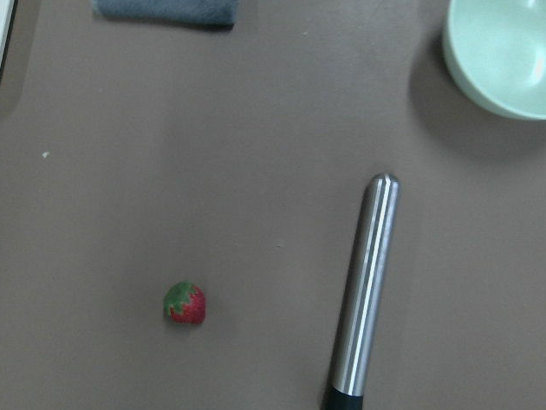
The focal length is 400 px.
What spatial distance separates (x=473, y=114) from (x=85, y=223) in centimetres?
33.8

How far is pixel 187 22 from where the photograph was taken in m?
0.344

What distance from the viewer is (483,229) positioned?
0.328m

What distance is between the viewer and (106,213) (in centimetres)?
34.1

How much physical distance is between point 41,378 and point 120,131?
21.9 cm

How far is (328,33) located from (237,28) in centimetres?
7.8

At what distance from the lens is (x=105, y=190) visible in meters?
0.342

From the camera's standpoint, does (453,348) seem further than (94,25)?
No

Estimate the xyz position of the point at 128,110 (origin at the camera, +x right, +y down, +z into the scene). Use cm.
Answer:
(-12.4, -8.1, 34.3)

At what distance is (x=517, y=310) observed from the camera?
325 millimetres

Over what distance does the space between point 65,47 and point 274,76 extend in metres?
0.184

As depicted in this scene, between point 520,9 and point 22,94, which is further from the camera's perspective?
point 22,94

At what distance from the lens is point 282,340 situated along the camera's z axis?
33.0 centimetres

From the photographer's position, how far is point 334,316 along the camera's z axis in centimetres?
32.9

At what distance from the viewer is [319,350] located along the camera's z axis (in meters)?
0.328

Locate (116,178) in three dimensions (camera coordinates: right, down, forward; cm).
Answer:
(-13.3, -2.2, 34.2)

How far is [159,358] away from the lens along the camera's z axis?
33.4cm

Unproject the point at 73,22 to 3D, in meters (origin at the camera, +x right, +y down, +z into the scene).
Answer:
(-0.174, -0.160, 0.348)

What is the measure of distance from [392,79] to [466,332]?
217 millimetres

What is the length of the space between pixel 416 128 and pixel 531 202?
0.366ft
